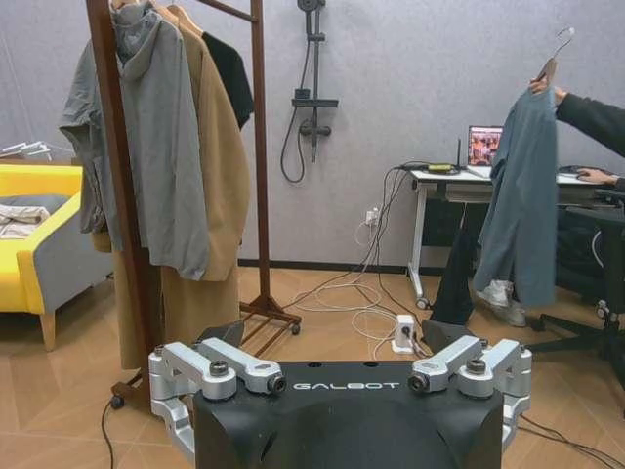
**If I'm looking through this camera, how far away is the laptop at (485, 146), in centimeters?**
It's roughly 217.3 centimeters from the lens.

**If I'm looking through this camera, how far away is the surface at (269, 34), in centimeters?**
It's roughly 227.4 centimeters from the lens.

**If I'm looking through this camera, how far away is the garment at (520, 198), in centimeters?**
It's roughly 123.1 centimeters from the lens.

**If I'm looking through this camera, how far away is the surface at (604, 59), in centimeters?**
It's roughly 217.9 centimeters from the lens.

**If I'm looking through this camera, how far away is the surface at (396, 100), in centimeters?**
It's roughly 232.5 centimeters from the lens.

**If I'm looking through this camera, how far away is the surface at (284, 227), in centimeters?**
It's roughly 261.3 centimeters from the lens.

